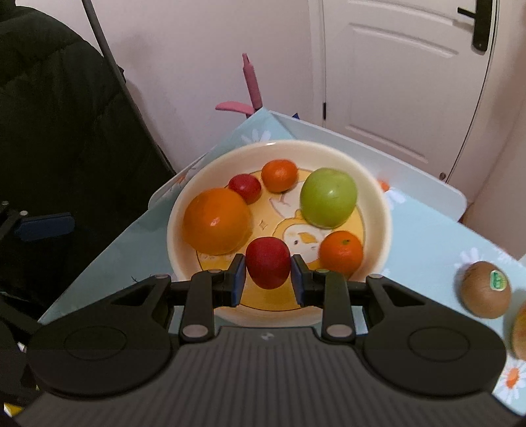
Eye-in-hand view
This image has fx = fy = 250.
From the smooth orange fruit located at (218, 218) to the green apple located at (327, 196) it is ninety-one millimetres.
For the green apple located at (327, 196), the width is fifty millimetres.
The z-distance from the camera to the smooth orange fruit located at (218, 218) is one hundred ninety-one millimetres.
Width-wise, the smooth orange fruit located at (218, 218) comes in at sixty millimetres.
